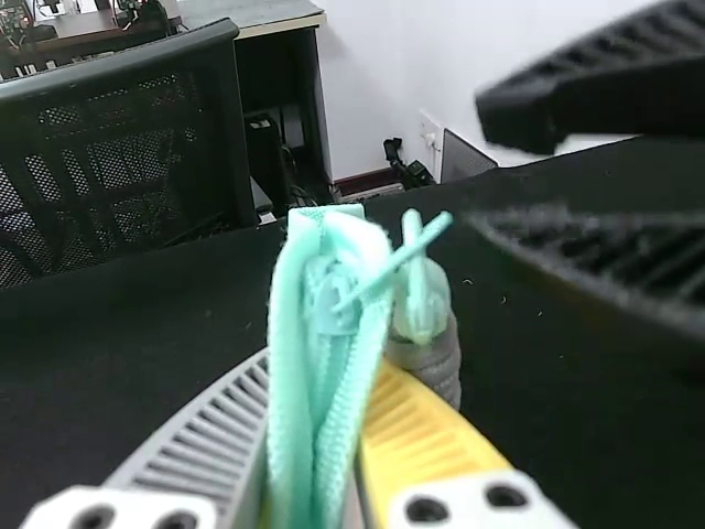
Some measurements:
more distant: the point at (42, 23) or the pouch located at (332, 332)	the point at (42, 23)
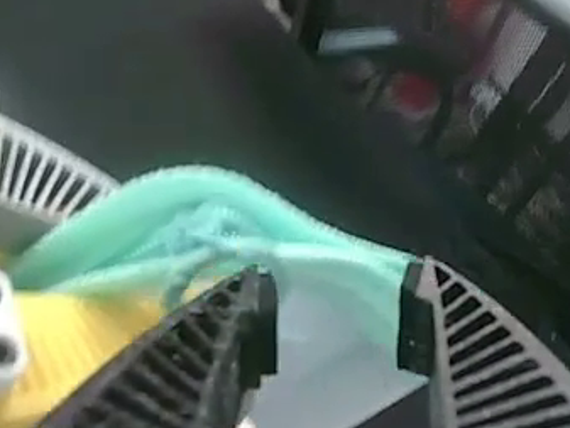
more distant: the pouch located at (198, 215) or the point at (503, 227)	the point at (503, 227)
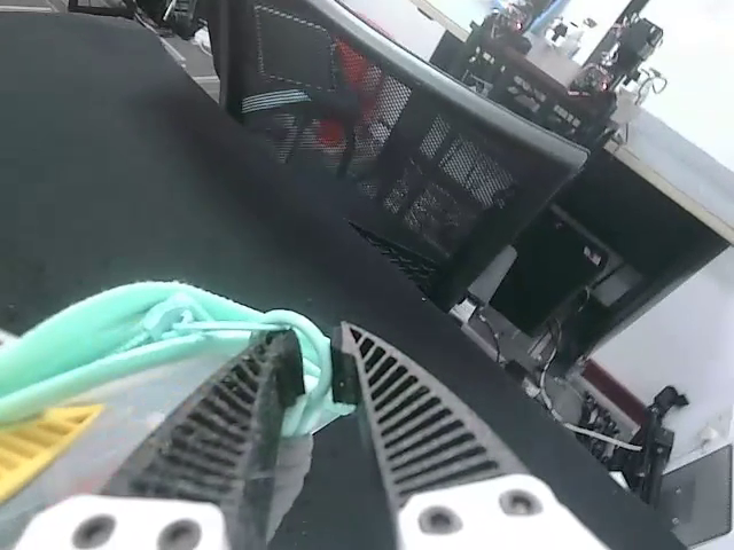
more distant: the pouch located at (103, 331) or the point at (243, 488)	the pouch located at (103, 331)
